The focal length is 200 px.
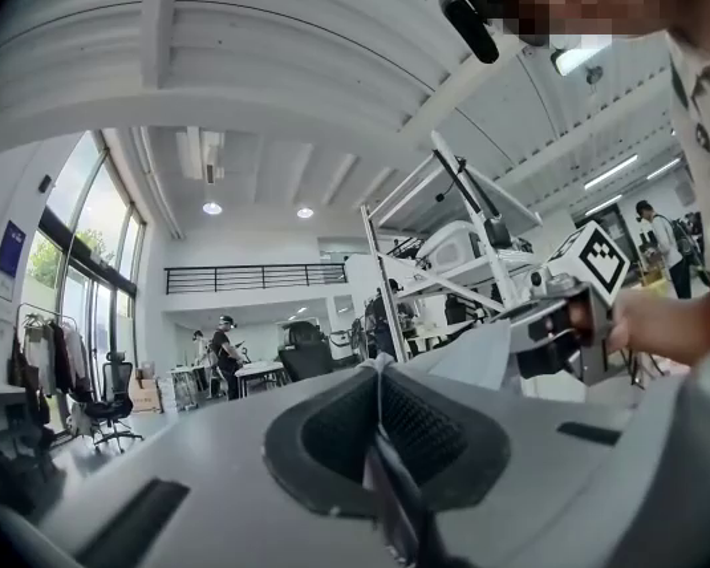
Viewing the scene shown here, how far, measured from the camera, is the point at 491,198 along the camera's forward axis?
37.53 inches

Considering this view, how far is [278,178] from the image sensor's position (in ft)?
19.049

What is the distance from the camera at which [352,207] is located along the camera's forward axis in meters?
8.290

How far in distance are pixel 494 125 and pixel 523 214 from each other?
117.2 cm

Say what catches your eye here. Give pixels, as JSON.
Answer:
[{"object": "cloth", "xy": [473, 356]}]

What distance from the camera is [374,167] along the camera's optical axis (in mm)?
6123

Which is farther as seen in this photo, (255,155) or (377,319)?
(255,155)

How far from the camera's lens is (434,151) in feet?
2.229

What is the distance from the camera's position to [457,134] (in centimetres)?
160.1

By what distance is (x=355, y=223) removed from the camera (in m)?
8.792

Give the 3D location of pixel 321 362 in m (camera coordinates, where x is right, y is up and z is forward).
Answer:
(-0.222, -0.521, 1.287)

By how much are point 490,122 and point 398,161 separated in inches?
45.26

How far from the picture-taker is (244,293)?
614.2 centimetres

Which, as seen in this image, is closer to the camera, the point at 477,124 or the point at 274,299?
the point at 477,124

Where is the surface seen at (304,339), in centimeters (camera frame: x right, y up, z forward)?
(-34.8, -38.1, 136.1)

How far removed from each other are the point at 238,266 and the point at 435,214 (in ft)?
22.079

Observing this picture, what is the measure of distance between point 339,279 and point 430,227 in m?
6.744

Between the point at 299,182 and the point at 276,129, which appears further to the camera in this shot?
the point at 299,182
